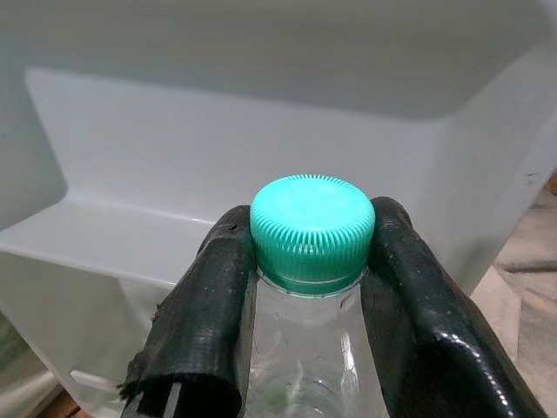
Input: What's the ribbed teal cap @ x=312, y=221's width in cm? Answer in a sentence.
Output: I'd put it at 2.7cm.
